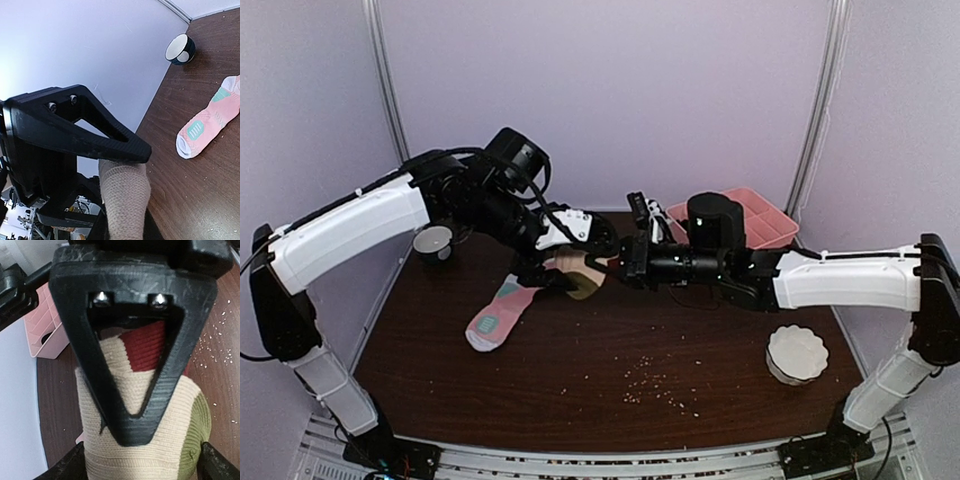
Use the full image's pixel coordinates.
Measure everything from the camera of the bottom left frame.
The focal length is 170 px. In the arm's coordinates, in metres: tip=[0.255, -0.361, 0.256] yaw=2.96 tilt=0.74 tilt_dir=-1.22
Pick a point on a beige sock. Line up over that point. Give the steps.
Beige sock: pixel (190, 405)
Where the gripper would land: (143, 452)
Gap right in the picture ≈ 0.029 m
Gap up in the picture ≈ 0.030 m
Picture right, in the arm's axes = (cos(yaw), sin(yaw)) = (cos(2.96), sin(2.96)) = (-0.984, 0.181)
Picture up, in the arm's axes = (-sin(yaw), cos(yaw)) = (-0.181, -0.984)
Move = gap right × picture right + gap up × picture up = 0.029 × (-0.984, 0.181) + 0.030 × (-0.181, -0.984) = (-0.034, -0.024) m
New position = tip + move = (0.255, -0.361) + (-0.034, -0.024) = (0.221, -0.385) m
Length of the move = √((-0.034)² + (-0.024)²) = 0.042 m
Lined up to begin with (within 0.02 m)? 0.042 ≥ 0.02, so no
